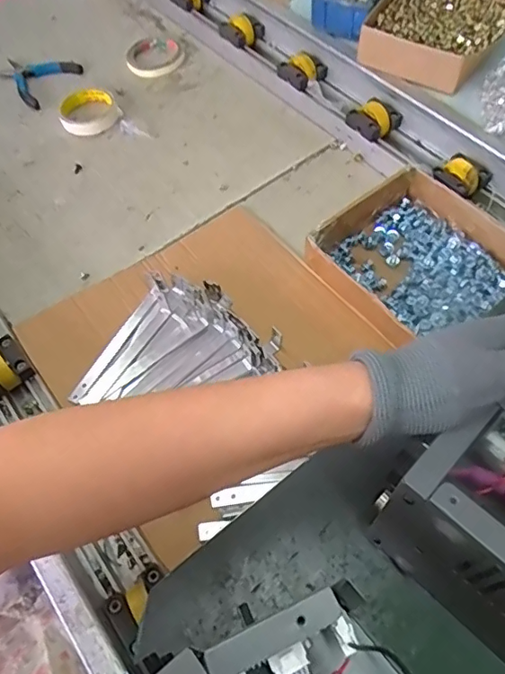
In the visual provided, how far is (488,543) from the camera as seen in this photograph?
0.870 ft

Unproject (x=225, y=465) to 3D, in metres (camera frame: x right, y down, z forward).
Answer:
(-0.015, 0.070, 0.294)

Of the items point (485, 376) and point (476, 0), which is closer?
point (485, 376)

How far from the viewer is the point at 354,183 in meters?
0.710

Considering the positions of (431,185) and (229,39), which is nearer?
(431,185)

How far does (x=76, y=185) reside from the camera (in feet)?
2.393

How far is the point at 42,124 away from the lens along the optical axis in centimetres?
78.6

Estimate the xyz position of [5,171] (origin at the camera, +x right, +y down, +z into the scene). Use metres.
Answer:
(-0.346, -0.233, 0.749)

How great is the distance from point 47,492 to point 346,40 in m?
0.723

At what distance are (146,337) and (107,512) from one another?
0.319m

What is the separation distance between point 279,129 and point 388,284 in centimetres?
31.2

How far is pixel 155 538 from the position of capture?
0.489 meters

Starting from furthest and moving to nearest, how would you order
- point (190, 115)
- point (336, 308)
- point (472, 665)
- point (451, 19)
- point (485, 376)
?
point (190, 115) > point (451, 19) > point (336, 308) > point (472, 665) > point (485, 376)

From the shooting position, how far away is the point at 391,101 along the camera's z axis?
70.6 centimetres

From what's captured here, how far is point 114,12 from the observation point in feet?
3.253

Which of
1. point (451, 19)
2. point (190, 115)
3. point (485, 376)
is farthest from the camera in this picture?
point (190, 115)

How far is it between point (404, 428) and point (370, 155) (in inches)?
20.56

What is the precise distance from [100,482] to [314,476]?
0.209 metres

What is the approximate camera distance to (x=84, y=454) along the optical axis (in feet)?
0.914

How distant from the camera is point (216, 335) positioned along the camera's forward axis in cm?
59.5

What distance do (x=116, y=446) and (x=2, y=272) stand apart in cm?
48.8

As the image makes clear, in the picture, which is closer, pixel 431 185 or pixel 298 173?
pixel 431 185

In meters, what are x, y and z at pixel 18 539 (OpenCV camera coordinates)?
(-0.123, 0.107, 0.281)
